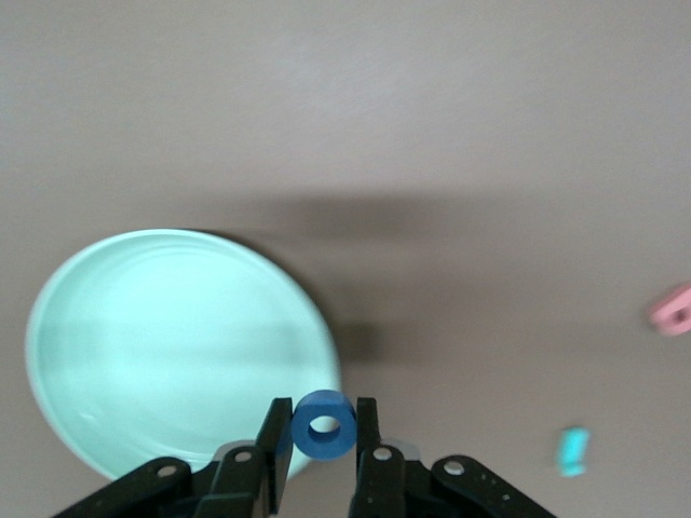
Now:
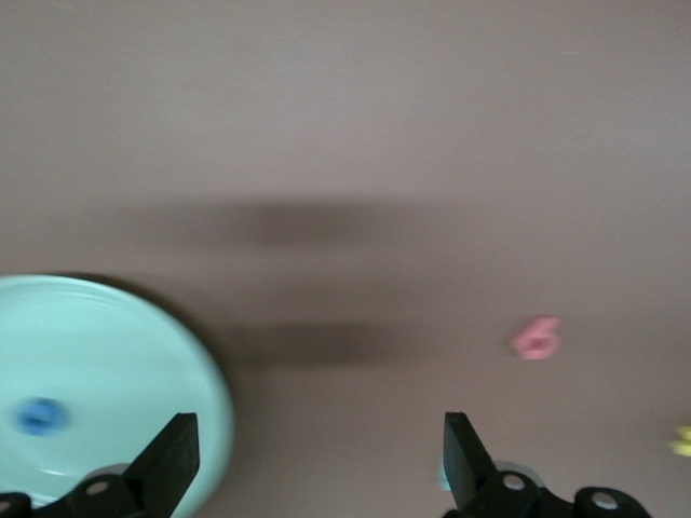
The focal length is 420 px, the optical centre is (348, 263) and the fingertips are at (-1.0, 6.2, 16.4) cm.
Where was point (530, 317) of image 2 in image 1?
[676, 287]
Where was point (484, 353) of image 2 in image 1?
[618, 329]
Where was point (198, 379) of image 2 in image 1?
[316, 355]
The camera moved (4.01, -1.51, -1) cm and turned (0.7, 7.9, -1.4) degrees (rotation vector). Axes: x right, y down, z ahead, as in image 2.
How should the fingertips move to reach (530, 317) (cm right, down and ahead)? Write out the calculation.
Match in image 1: (676, 287)
Lens distortion: small
With the camera's turn undone = (676, 287) rotated by (-0.7, -7.9, 1.4) degrees = (591, 296)
Disparity in x = 591 − 530 = 61 px
Pixels from centre = 591 − 348 = 243 px
Depth = (focal length × move right − pixels from centre × move ahead) ÷ disparity = (420 × 4.01 − 243 × (-1)) ÷ 61 = (1684.2 − (-243)) ÷ 61 = 1927.2 ÷ 61 = 31.6 cm
Right of the camera = (x − centre x) × depth ÷ focal length = (530 − 348) × 31.6 ÷ 420 = 13.7 cm
Down from the camera = (y − centre y) × depth ÷ focal length = (317 − 263) × 31.6 ÷ 420 = 4.1 cm
Offset = (right, down, depth) − fingertips = (13.7, 4.1, 31.6) − (-1.0, 6.2, 16.4) = (14.7, -2.1, 15.2) cm
If I closed now, would that point be between the fingertips? no
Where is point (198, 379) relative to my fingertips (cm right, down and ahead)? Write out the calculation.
Match in image 1: (316, 355)
Lens distortion: small
With the camera's turn undone = (316, 355) rotated by (-0.7, -7.9, 1.4) degrees = (254, 361)
Disparity in x = 254 − 198 = 56 px
Pixels from centre = 254 − 348 = -94 px
Depth = (focal length × move right − pixels from centre × move ahead) ÷ disparity = (420 × 4.01 − (-94) × (-1)) ÷ 56 = (1684.2 − 94) ÷ 56 = 1590.2 ÷ 56 = 28.4 cm
Right of the camera ≈ -10.3 cm
Down from the camera ≈ 7.9 cm
Offset = (right, down, depth) − fingertips = (-10.3, 7.9, 28.4) − (-1.0, 6.2, 16.4) = (-9.3, 1.7, 12.0) cm
If I closed now, would that point be between the fingertips? no
